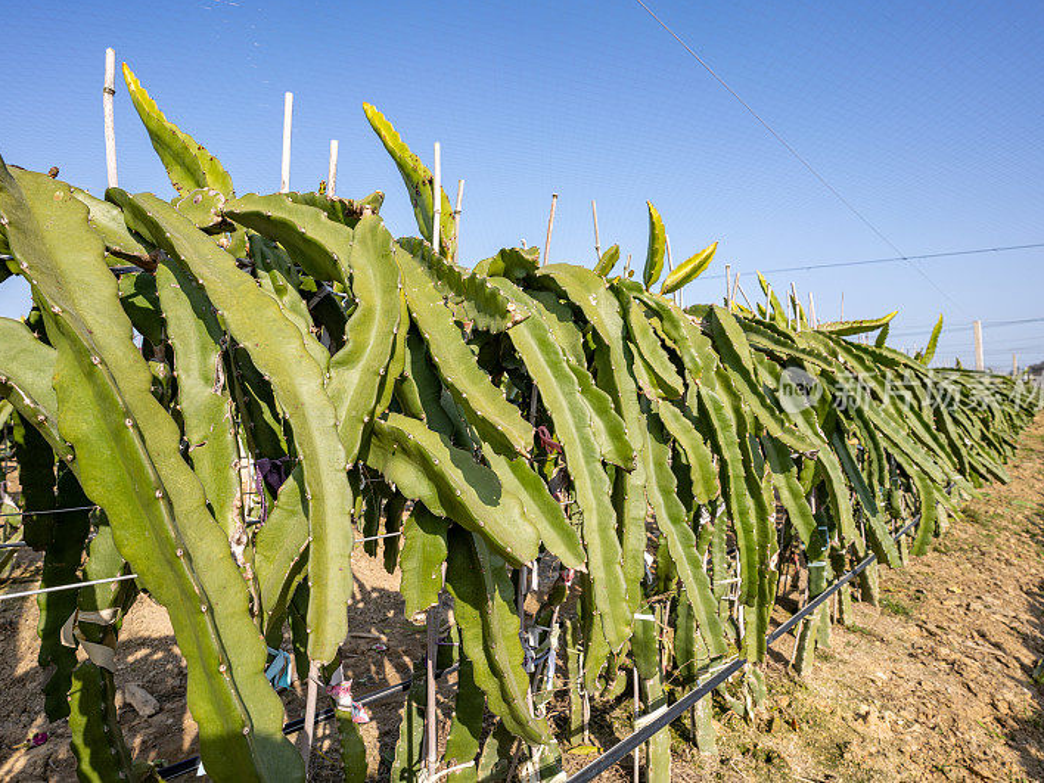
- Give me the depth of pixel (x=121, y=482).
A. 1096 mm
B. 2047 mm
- A.
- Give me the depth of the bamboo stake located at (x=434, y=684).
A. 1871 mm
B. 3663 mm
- A.
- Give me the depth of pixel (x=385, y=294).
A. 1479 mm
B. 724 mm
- A.
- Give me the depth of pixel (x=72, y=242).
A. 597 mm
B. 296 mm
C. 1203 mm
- C.
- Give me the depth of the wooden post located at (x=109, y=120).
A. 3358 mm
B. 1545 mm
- B.
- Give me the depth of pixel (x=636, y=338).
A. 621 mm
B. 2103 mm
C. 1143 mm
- B.
